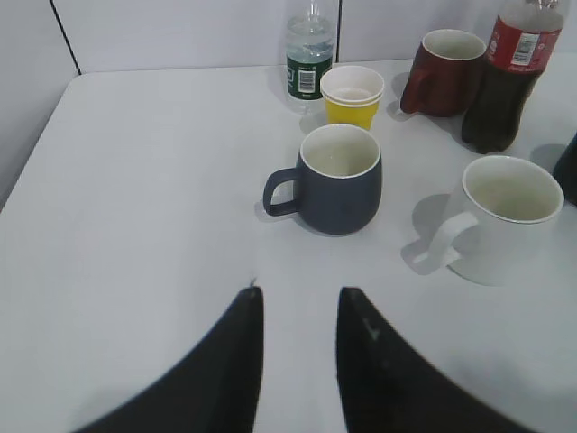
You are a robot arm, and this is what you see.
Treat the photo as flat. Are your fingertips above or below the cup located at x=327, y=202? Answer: below
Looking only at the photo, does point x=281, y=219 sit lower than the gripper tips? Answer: no
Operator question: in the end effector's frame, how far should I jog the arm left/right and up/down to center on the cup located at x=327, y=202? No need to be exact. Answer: 3 cm to the right, then 7 cm down
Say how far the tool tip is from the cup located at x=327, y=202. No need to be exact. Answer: 30 cm
